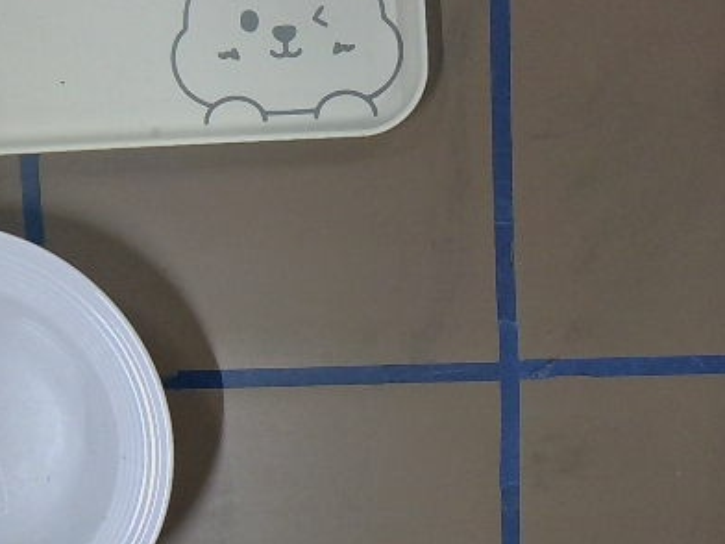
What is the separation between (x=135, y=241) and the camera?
17.99 inches

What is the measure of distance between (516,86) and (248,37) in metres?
0.136

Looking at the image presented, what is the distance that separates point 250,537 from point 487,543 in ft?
0.418

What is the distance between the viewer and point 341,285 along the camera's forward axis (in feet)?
1.464

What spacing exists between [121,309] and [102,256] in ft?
0.096

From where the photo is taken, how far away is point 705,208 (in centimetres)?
42.1

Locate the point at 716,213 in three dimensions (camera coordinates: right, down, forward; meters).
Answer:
(0.179, -0.030, 0.420)

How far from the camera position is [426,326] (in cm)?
44.3

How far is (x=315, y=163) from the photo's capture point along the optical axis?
0.442m

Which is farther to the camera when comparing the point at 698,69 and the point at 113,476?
the point at 113,476

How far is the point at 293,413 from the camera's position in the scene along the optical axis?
1.492 ft

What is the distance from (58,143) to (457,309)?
0.724 feet

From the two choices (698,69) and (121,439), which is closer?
(698,69)

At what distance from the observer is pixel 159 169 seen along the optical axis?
45.2cm

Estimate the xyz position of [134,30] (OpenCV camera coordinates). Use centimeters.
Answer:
(-11.3, -12.0, 44.5)

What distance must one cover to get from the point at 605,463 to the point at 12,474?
0.314 m

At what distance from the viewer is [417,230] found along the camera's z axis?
0.439m

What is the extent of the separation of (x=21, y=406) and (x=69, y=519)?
0.211ft

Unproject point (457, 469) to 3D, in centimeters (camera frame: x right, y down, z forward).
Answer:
(5.0, 10.4, 44.7)

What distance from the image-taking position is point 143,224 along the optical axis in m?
0.456
